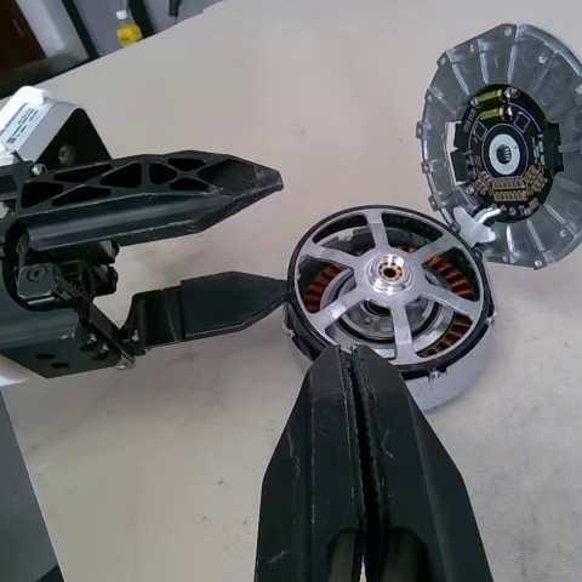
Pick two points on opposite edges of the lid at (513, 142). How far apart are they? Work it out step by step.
Physical span ≈ 8.8 cm
Endpoints: (496, 28), (533, 267)
Apparent span = √((533 − 496)² + (267 − 28)²) = 242 px
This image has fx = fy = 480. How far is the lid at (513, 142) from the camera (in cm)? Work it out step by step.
Distance from the camera = focal length × physical span / apparent span = 480 × 8.8 / 242 = 17.5 cm
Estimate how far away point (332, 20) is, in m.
0.524
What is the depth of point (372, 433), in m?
0.071
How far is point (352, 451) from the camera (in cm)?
6.7
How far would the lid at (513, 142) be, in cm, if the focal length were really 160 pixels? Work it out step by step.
Distance from the camera = focal length × physical span / apparent span = 160 × 8.8 / 242 = 5.8 cm
